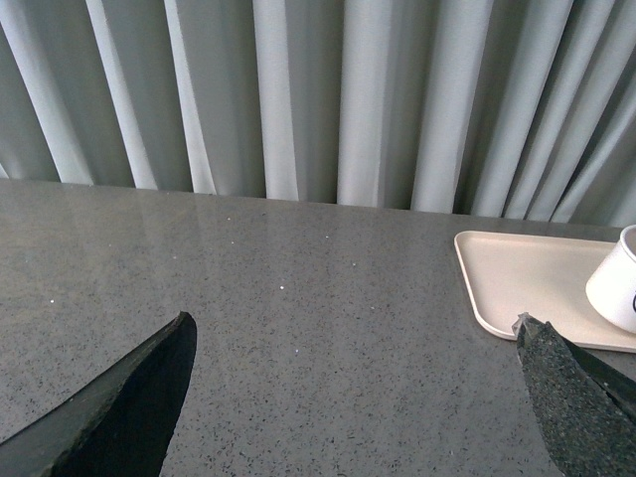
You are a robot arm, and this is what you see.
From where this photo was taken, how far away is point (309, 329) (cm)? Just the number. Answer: 42.9
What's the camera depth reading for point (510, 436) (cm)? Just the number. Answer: 32.8
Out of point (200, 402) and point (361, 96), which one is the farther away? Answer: point (361, 96)
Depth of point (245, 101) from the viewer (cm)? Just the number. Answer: 64.9
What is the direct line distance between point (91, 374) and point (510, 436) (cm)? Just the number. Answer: 38.0
